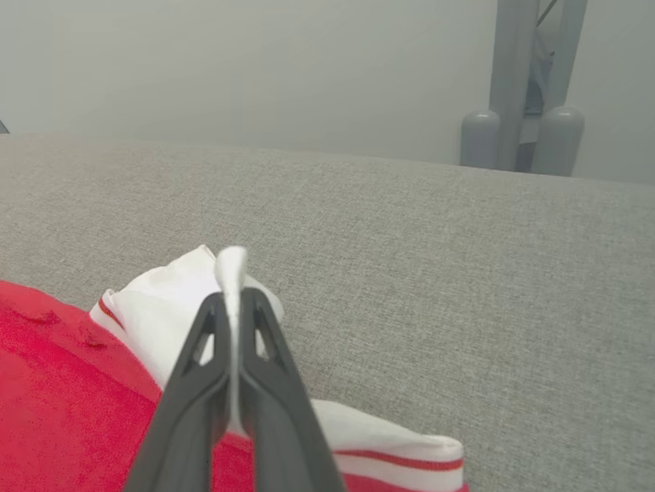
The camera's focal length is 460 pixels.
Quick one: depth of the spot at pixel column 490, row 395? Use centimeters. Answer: roughly 19.1 centimeters
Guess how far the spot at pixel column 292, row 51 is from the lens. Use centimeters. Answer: roughly 56.2 centimeters
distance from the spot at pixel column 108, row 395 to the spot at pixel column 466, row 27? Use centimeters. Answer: roughly 46.9 centimeters
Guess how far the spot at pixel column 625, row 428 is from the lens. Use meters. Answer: roughly 0.179 meters
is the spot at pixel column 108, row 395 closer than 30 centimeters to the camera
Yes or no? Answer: yes
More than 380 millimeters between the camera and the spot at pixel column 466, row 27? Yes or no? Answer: yes
